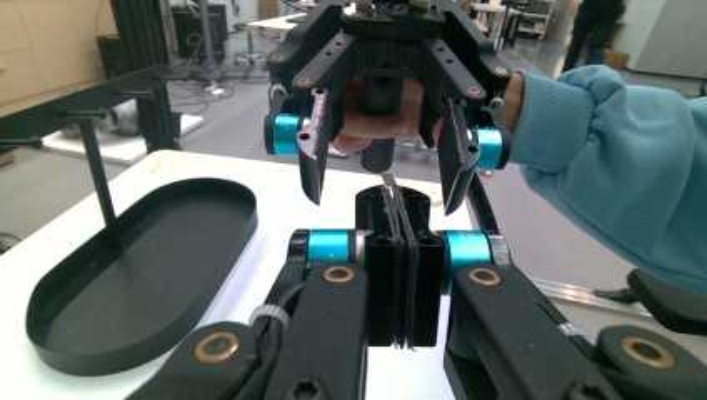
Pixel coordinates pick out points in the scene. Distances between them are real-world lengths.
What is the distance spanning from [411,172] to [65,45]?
8.290ft

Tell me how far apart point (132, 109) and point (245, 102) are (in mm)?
1002

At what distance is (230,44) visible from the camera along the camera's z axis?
3.85 metres

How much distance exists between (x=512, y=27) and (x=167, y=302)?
4.87 m

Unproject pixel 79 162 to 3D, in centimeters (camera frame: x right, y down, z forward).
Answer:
(-151.1, -20.7, 197.5)

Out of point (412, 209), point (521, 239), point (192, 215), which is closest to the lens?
point (412, 209)

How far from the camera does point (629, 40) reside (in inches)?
164.25

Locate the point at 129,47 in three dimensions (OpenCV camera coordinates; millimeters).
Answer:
(-977, -664, 1562)

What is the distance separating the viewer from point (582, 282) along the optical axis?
4.667 feet

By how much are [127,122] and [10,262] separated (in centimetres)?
208.3

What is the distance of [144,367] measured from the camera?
1.028ft

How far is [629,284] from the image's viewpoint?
17.00 inches

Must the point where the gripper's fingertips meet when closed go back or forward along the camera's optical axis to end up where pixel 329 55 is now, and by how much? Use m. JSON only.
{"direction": "forward", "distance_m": 0.048}

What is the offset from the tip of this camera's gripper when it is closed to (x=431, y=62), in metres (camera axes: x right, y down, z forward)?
(0.027, -0.072, 0.055)

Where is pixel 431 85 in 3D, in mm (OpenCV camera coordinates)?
(37, -54, 171)

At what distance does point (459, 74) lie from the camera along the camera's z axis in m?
0.16

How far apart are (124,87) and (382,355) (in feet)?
1.23

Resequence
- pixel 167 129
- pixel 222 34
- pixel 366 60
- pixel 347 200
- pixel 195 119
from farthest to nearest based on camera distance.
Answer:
pixel 222 34 → pixel 195 119 → pixel 167 129 → pixel 347 200 → pixel 366 60

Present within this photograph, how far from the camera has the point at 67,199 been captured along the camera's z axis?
1681mm

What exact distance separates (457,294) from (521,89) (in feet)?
0.73

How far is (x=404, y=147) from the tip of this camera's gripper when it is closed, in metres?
2.42

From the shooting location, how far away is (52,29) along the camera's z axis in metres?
2.37

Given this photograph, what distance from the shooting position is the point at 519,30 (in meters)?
4.60

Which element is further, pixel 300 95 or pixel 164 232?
pixel 164 232

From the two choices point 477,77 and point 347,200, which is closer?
point 477,77

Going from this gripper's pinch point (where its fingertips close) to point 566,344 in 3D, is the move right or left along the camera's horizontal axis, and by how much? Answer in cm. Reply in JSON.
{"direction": "right", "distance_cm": 2.1}

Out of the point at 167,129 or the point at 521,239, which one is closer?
the point at 521,239
